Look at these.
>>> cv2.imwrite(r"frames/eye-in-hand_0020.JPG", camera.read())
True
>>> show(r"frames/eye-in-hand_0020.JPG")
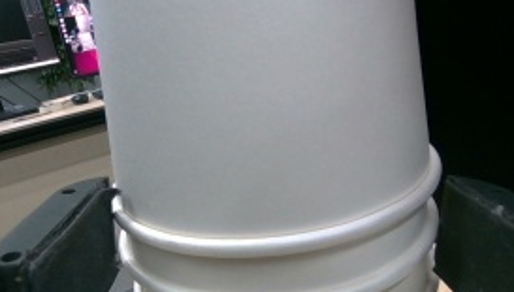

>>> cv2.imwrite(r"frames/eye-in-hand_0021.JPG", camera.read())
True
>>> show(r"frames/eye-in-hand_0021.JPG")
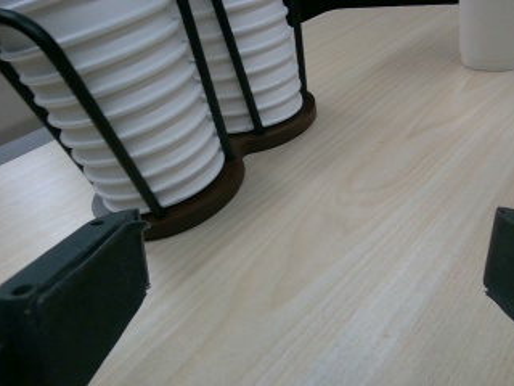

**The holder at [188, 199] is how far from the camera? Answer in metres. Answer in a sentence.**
The holder at [188, 199] sits about 0.22 metres away.

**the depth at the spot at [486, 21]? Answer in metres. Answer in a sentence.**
I'd estimate 0.27 metres.

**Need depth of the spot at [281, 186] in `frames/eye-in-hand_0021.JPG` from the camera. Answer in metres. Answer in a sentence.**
It's roughly 0.23 metres from the lens.

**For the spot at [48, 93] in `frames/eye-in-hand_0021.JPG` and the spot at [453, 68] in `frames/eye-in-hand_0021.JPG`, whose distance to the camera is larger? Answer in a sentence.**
The spot at [453, 68] in `frames/eye-in-hand_0021.JPG` is more distant.

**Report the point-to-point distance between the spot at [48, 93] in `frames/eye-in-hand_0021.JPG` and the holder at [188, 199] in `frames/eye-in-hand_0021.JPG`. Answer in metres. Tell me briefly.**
Estimated: 0.09 metres.

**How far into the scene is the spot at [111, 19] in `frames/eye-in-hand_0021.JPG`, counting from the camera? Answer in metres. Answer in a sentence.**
I'd estimate 0.16 metres.

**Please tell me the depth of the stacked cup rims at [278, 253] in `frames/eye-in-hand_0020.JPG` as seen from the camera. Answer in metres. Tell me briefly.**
Around 0.07 metres.

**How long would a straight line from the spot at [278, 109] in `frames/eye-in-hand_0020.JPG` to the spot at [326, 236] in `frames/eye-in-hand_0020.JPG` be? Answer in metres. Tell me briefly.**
Close to 0.02 metres.

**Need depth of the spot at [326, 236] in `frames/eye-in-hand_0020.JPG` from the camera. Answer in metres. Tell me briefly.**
0.07 metres or so.

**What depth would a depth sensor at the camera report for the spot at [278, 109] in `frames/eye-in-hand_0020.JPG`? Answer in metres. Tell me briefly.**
0.06 metres.

